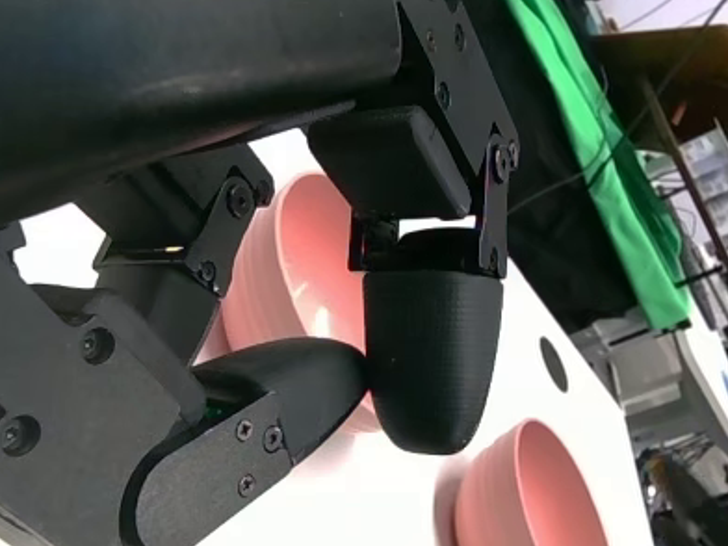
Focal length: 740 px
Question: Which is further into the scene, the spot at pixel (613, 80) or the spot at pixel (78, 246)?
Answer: spot at pixel (613, 80)

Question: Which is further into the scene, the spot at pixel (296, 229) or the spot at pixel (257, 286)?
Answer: spot at pixel (296, 229)

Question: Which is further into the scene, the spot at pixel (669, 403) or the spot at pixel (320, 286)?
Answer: spot at pixel (669, 403)

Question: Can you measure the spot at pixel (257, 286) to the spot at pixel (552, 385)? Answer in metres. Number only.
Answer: 0.453

